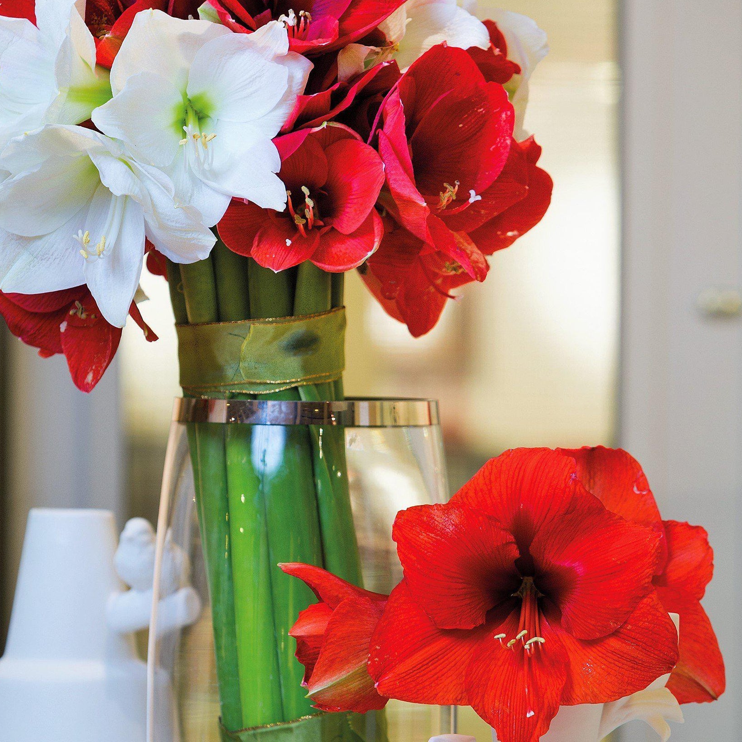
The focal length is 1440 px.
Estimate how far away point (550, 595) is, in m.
0.83
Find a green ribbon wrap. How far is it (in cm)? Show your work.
Pixel: (262, 352)
Endpoints: (180, 363), (343, 344)
Span in the image = √((343 − 180)² + (363 − 344)²) = 164 px
Physical span ≈ 11.0 cm
Distance = focal length × physical span ÷ span in the image = 1440 × 11.0 ÷ 164 = 96.6 cm
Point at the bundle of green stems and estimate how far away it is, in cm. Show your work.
Pixel: (264, 495)
Endpoints: (253, 261), (271, 722)
Span in the image = √((271 − 253)² + (722 − 261)²) = 461 px
Physical span ≈ 30.2 cm
Distance = focal length × physical span ÷ span in the image = 1440 × 30.2 ÷ 461 = 94.3 cm
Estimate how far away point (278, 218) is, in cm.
93.2
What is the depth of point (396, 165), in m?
0.91
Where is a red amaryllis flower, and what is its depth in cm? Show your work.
Pixel: (670, 568)
Endpoints: (608, 448), (721, 692)
Span in the image = √((721 − 608)² + (692 − 448)²) = 269 px
Physical span ≈ 16.4 cm
Distance = focal length × physical span ÷ span in the image = 1440 × 16.4 ÷ 269 = 87.8 cm
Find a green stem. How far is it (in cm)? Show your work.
Pixel: (210, 497)
Endpoints: (193, 264), (232, 728)
Span in the image = √((232 − 193)² + (728 − 264)²) = 466 px
Physical span ≈ 30.9 cm
Distance = focal length × physical span ÷ span in the image = 1440 × 30.9 ÷ 466 = 95.5 cm
